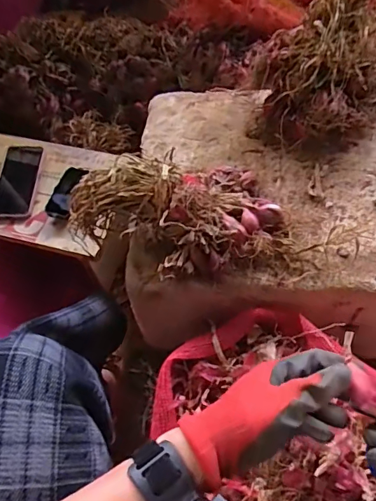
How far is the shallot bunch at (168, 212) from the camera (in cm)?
56.1
